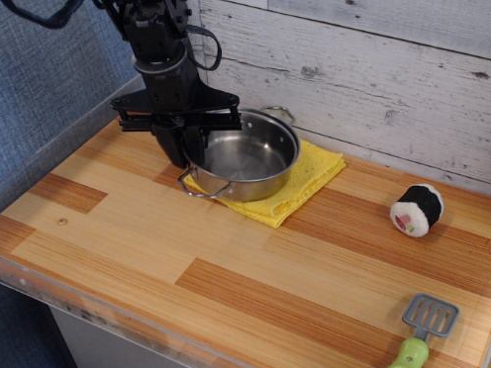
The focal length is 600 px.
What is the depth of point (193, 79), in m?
0.48
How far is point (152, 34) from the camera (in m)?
0.41
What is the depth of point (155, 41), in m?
0.42
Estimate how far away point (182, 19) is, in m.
0.43
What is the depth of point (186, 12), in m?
0.44
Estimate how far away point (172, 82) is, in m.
0.45
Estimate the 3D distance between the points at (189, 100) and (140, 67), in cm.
5.0
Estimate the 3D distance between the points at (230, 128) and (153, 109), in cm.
6.2
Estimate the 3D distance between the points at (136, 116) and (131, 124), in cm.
0.8
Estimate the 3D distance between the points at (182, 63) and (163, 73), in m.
0.02
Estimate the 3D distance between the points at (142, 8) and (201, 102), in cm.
8.4
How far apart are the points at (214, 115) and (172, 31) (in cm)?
8.2
